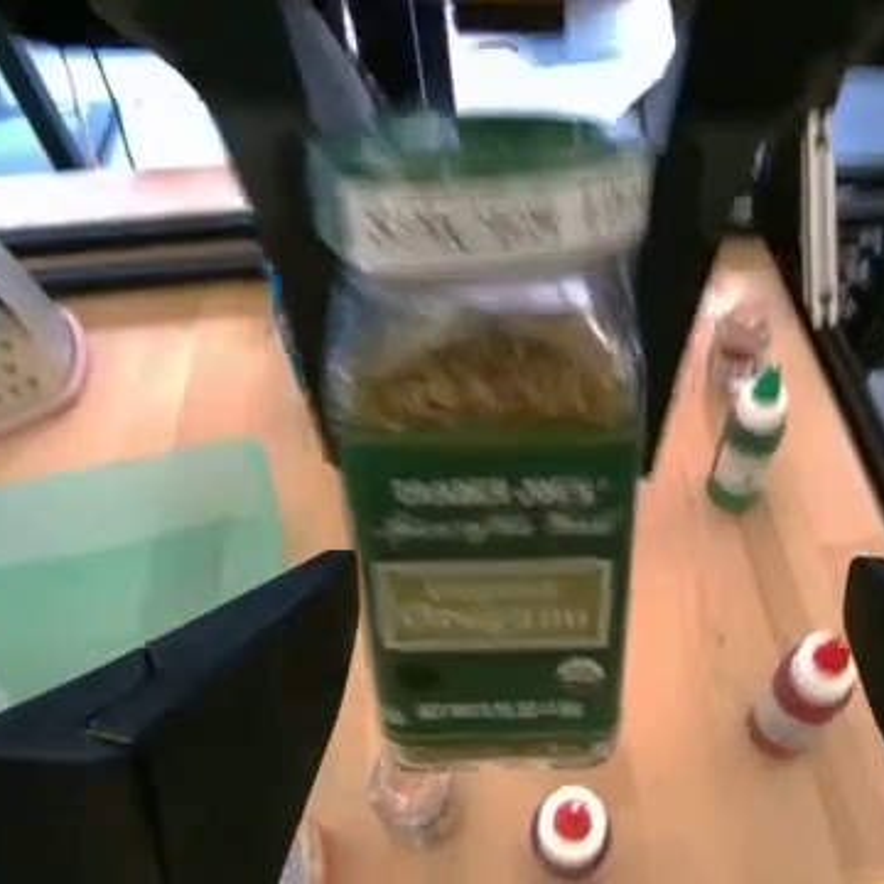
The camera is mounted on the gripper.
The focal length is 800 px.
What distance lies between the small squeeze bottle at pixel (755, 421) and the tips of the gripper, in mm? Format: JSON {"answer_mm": 361}
